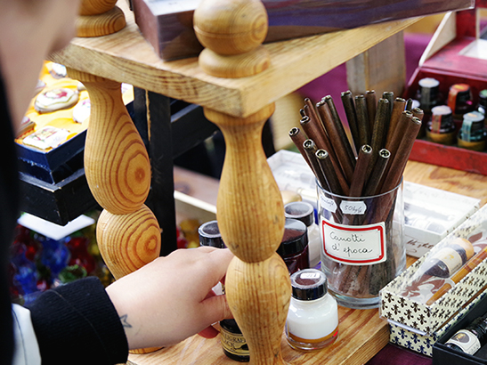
Prompt: How far is the pen nib set in box at x=467, y=264 from me, looking through this camera (centimeters)? A rough figure will do. Reply in plain English.
Response: The pen nib set in box at x=467, y=264 sits 92 cm from the camera.

Prompt: Estimate the distance that separates the bundle of wooden pens at x=361, y=174 and the pen nib set in box at x=467, y=264. Give it in centimeters. A rough figure will do. Reply in plain English.
Response: A string stretched from the bundle of wooden pens at x=361, y=174 to the pen nib set in box at x=467, y=264 would measure 14 cm.

